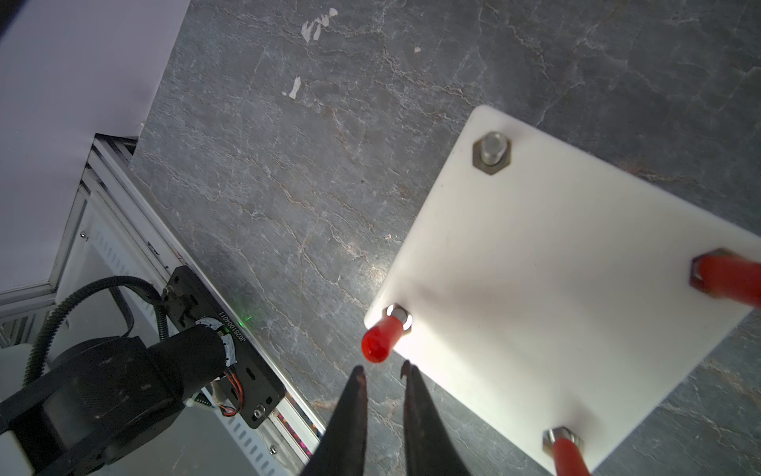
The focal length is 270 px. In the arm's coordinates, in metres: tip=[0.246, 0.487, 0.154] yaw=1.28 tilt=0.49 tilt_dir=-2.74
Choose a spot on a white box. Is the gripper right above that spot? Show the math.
White box: pixel (556, 288)
Spot straight below the gripper: (405, 341)
Error right in the image ≈ 0.058 m
Error up in the image ≈ 0.030 m
Image right, in the arm's axes = (cos(yaw), sin(yaw)) = (cos(1.28), sin(1.28)) = (0.287, 0.958)
Image up, in the arm's axes = (-sin(yaw), cos(yaw)) = (-0.958, 0.287)
Move = error right × image right + error up × image up = 0.058 × (0.287, 0.958) + 0.030 × (-0.958, 0.287) = (-0.012, 0.064) m
New position = tip + move = (0.246, 0.487) + (-0.012, 0.064) = (0.234, 0.551) m
Length of the move = √((-0.012)² + 0.064²) = 0.065 m
Lined up (within 0.02 m)? 0.065 ≥ 0.02, so no
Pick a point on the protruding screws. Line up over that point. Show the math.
Protruding screws: pixel (490, 152)
Spot straight below the gripper: (405, 341)
Error right in the image ≈ 0.033 m
Error up in the image ≈ 0.078 m
Image right, in the arm's axes = (cos(yaw), sin(yaw)) = (cos(1.28), sin(1.28)) = (0.287, 0.958)
Image up, in the arm's axes = (-sin(yaw), cos(yaw)) = (-0.958, 0.287)
Move = error right × image right + error up × image up = 0.033 × (0.287, 0.958) + 0.078 × (-0.958, 0.287) = (-0.065, 0.054) m
New position = tip + move = (0.246, 0.487) + (-0.065, 0.054) = (0.181, 0.541) m
Length of the move = √((-0.065)² + 0.054²) = 0.085 m
Lined up before moving (within 0.02 m)? 0.085 ≥ 0.02, so no
